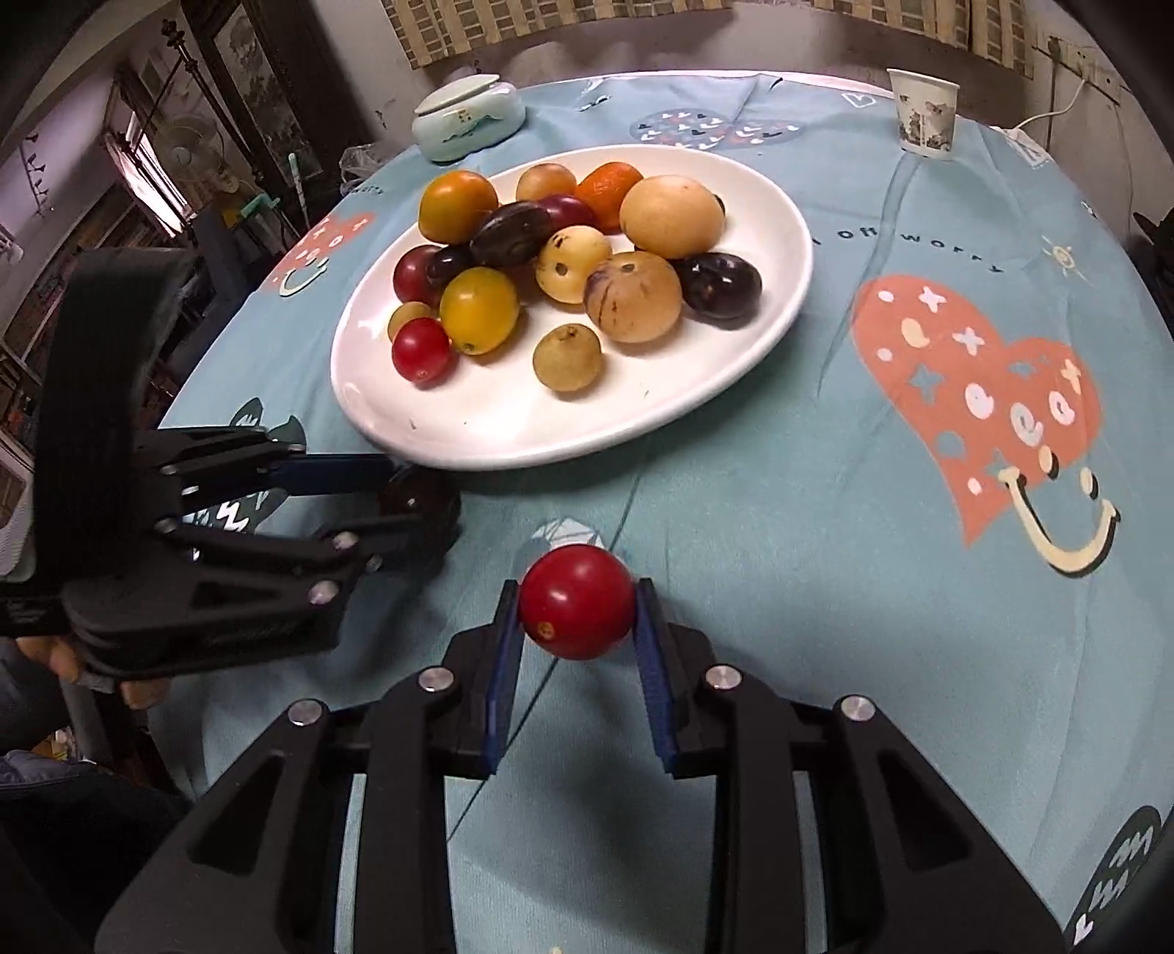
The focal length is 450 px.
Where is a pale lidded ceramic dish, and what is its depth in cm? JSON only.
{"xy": [465, 118], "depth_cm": 35.9}
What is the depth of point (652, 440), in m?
0.171
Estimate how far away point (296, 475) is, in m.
0.158
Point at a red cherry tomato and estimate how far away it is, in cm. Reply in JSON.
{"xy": [577, 616], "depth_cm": 10.2}
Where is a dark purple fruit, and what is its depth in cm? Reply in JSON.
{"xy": [408, 494], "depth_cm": 16.7}
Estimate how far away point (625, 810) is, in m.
0.113
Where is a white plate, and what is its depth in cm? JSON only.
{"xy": [507, 434], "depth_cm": 18.4}
